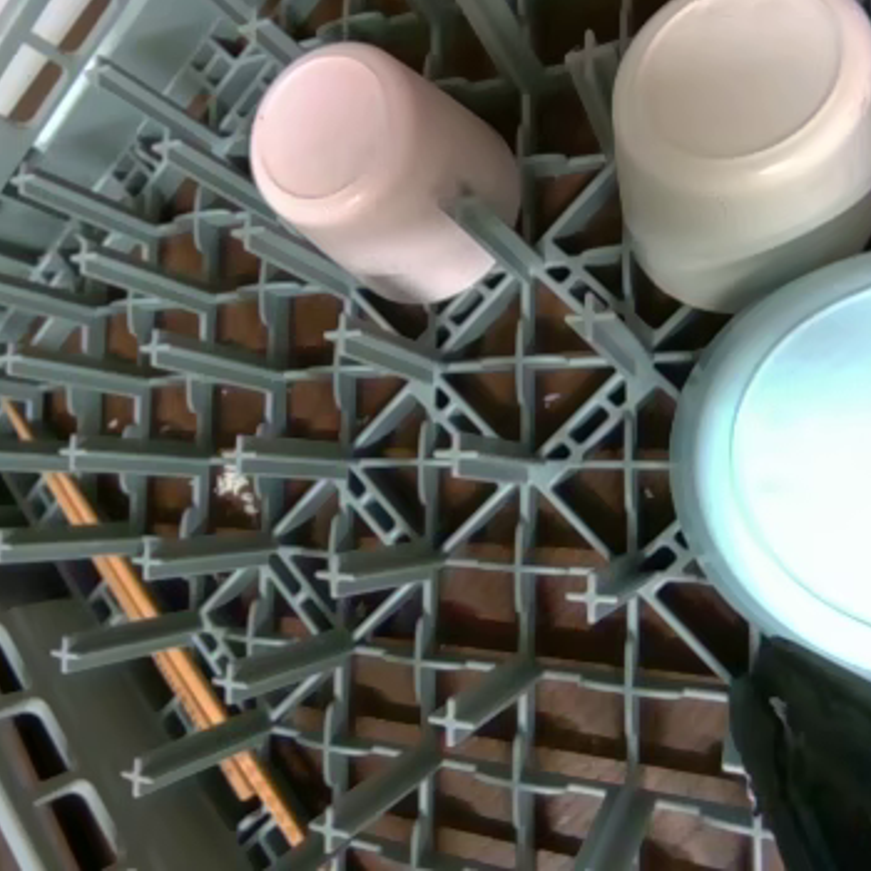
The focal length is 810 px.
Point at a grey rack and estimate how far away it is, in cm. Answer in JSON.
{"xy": [113, 260], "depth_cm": 35.0}
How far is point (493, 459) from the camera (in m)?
0.276
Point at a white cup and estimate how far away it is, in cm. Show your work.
Location: (372, 150)
Opposite edges: (325, 253), (443, 92)
Apparent size = √((443 - 325)² + (253 - 92)²) = 200 px
Actual size ≈ 6.2 cm
Depth = focal length × actual size / apparent size = 810 × 6.2 / 200 = 25.1 cm
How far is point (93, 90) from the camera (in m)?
0.373
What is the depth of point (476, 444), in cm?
28.5
